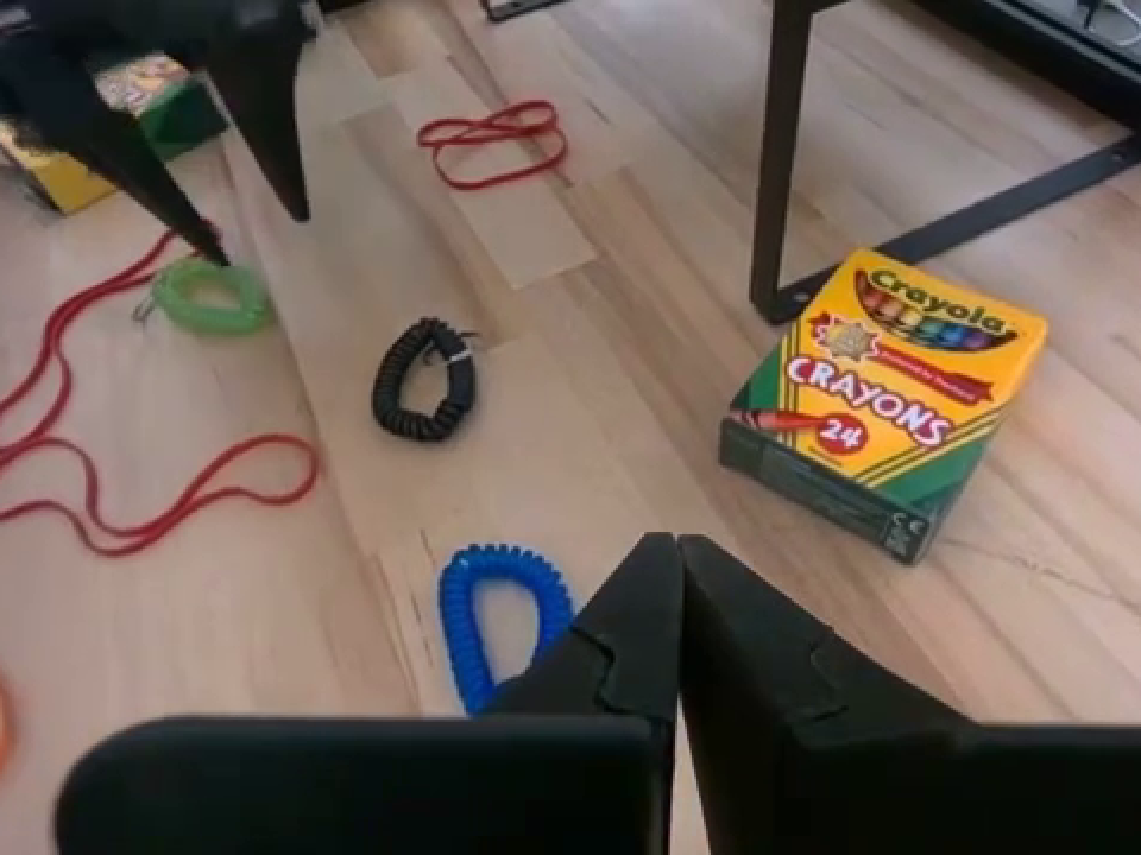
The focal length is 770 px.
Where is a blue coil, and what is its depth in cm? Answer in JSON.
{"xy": [493, 611], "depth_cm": 24.2}
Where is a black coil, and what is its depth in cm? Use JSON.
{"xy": [424, 376], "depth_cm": 30.3}
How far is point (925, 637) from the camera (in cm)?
22.6
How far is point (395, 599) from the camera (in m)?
0.248
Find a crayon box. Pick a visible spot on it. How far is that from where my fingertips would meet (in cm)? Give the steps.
Where the fingertips would meet: at (687, 565), depth ≈ 10.9 cm
Crayon box: at (885, 397), depth ≈ 24.5 cm
Ahead = object depth - fingertip depth = 24.5 - 10.9 = 13.6 cm
Right of the fingertips ≈ 7.6 cm
Down from the fingertips ≈ -3.0 cm
Straight-line distance = √(ahead² + right² + down²) = √(13.6² + 7.6² + (-3.0)²) = 15.9 cm
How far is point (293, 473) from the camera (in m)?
0.281
